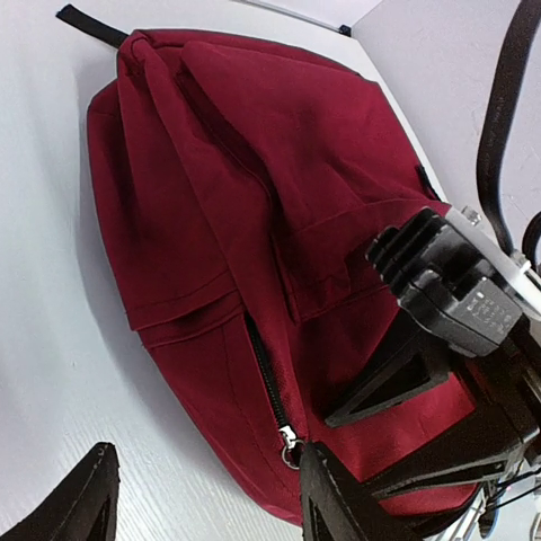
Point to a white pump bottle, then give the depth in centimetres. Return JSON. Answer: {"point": null, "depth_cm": null}
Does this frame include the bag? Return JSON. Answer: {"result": true}
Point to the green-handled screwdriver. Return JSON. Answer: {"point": null}
